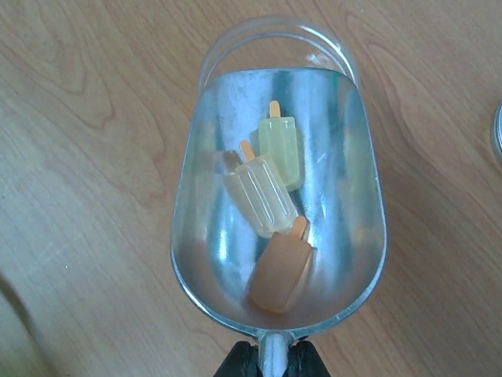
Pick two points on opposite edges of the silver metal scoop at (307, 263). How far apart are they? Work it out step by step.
Actual size: about 5.3 cm
Edges: (172, 263), (382, 263)
Size in the image = 382 - 172 = 210 px
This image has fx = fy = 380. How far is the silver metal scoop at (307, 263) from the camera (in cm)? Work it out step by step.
Distance from the camera = focal length * actual size / size in the image = 380 * 5.3 / 210 = 9.6 cm
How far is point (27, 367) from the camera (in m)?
0.218
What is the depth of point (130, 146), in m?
0.240
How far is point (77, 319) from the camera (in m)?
0.223
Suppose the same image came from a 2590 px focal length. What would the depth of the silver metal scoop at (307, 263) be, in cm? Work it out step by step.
Distance from the camera = focal length * actual size / size in the image = 2590 * 5.3 / 210 = 65.4 cm
